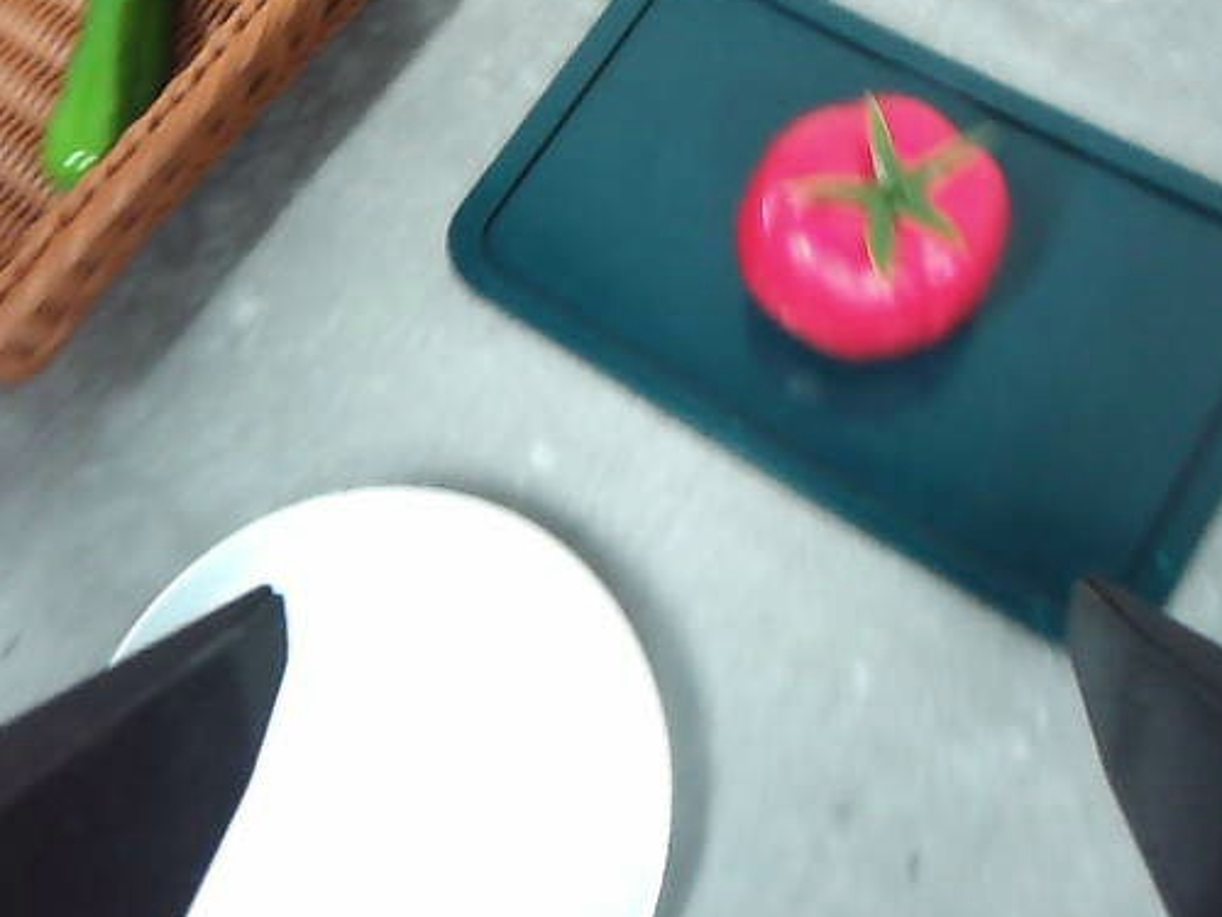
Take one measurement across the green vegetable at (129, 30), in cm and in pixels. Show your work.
Real span ~ 3.3 cm
Endpoints: (81, 25), (175, 36)
Span in the image = sqrt((175 - 81)**2 + (36 - 25)**2) = 95 px
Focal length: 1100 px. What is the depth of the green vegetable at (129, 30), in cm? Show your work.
Distance from the camera = focal length * real span / span in the image = 1100 * 3.3 / 95 = 38.2 cm
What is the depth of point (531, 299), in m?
0.381
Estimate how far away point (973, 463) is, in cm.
35.0
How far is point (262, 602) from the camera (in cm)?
11.8
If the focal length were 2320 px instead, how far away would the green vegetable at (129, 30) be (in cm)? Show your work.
Distance from the camera = focal length * real span / span in the image = 2320 * 3.3 / 95 = 80.6 cm
